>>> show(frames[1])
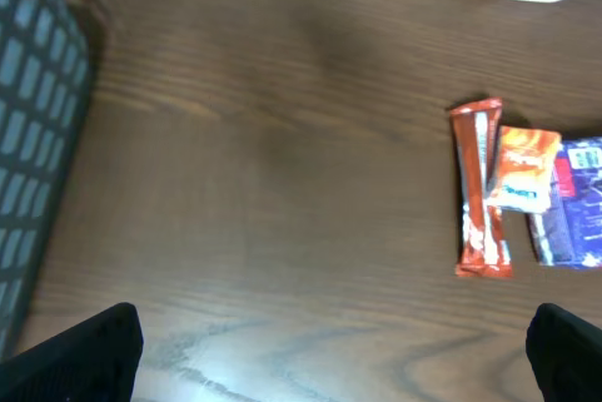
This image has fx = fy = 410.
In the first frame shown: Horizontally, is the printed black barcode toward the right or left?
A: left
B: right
B
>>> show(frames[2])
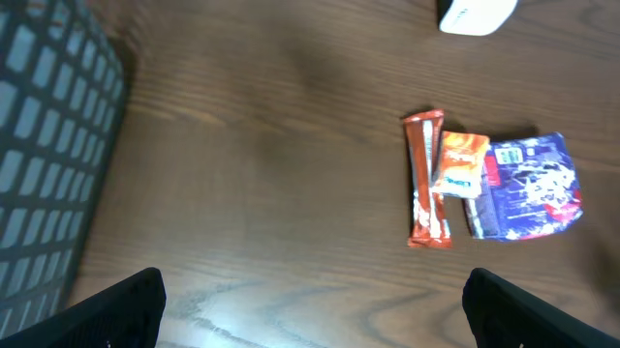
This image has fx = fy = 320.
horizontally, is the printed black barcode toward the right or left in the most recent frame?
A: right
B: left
A
